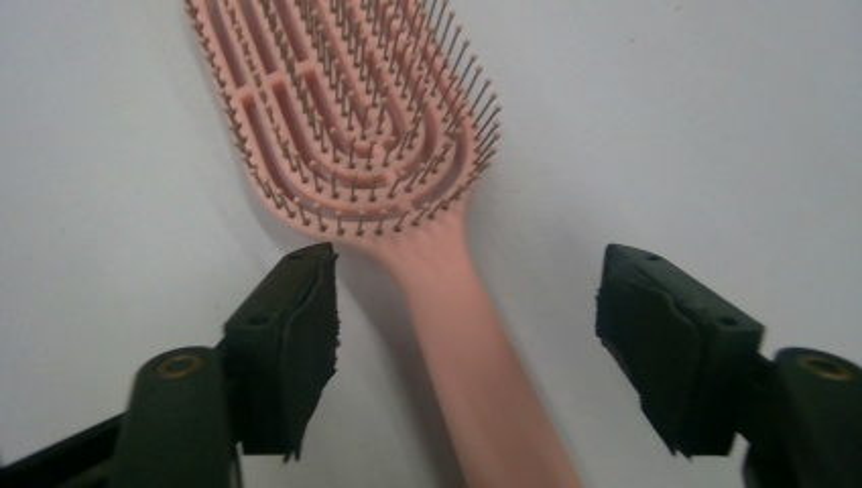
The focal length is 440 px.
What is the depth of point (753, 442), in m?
0.063
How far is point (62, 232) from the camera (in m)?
0.124
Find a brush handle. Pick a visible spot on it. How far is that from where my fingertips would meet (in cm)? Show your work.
Where the fingertips would meet: at (465, 269), depth ≈ 11.2 cm
Brush handle: at (511, 452), depth ≈ 10.9 cm
Ahead = object depth - fingertip depth = 10.9 - 11.2 = -0.3 cm
Right of the fingertips ≈ 1.1 cm
Down from the fingertips ≈ 4.5 cm
Total distance = √(ahead² + right² + down²) = √((-0.3)² + 1.1² + 4.5²) = 4.6 cm
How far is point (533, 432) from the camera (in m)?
0.112
